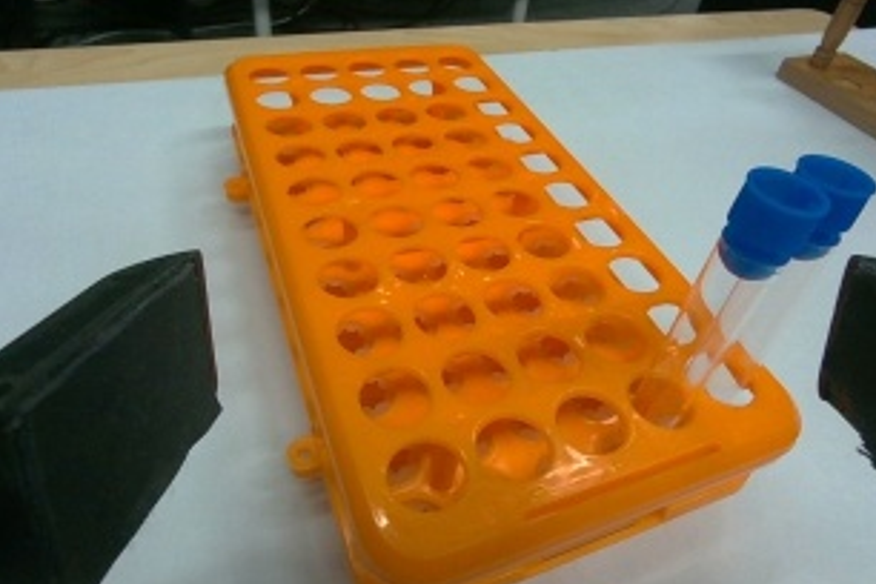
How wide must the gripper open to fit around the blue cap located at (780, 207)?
Around 0.6 in.

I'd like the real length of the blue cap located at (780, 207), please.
Around 0.9 in.

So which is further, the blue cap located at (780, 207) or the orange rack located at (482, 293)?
The orange rack.

